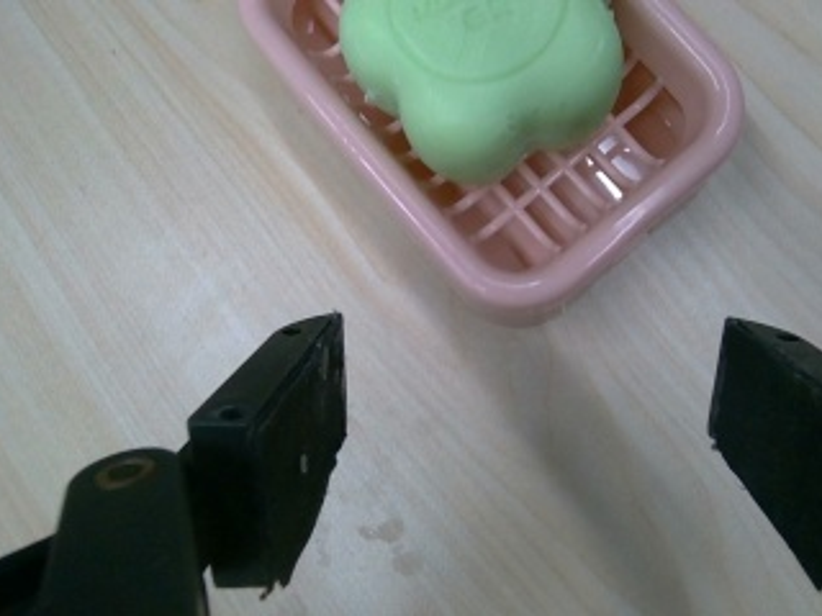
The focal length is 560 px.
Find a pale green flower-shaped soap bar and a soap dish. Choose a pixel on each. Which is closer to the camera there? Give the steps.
Pale green flower-shaped soap bar: at (491, 70), depth: about 11.5 cm
Soap dish: at (522, 237), depth: about 15.0 cm
Compare the depths: 11.5 < 15.0
Closer to the camera: pale green flower-shaped soap bar
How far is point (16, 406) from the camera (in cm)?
17.1
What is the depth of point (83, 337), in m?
0.171
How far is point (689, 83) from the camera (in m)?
0.138
